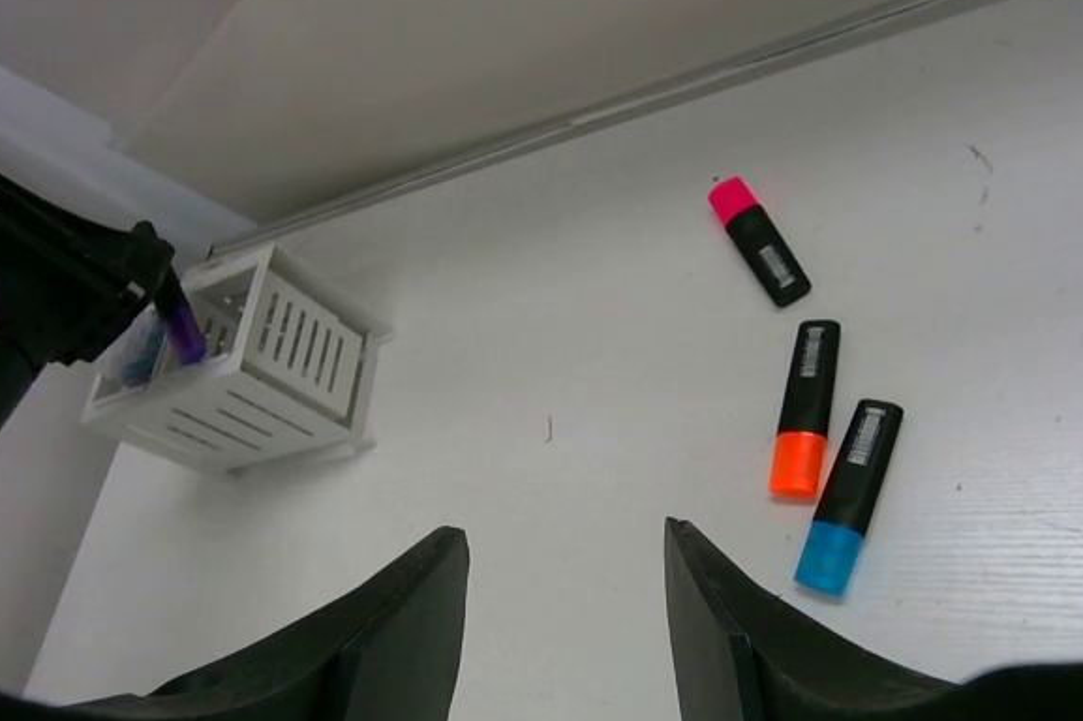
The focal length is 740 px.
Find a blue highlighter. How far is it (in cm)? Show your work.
Location: (860, 466)
Edge pixels: (818, 591), (880, 402)
Apparent size = √((880 − 818)² + (591 − 402)²) = 199 px
Real size ≈ 10.5 cm
Depth = focal length × real size ÷ apparent size = 740 × 10.5 ÷ 199 = 39.0 cm
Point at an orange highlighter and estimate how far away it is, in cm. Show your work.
Location: (802, 436)
Edge pixels: (783, 405), (831, 413)
Apparent size = √((831 − 783)² + (413 − 405)²) = 49 px
Real size ≈ 2.6 cm
Depth = focal length × real size ÷ apparent size = 740 × 2.6 ÷ 49 = 39.3 cm
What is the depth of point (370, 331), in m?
0.63
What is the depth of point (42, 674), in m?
0.70
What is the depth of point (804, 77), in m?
0.52
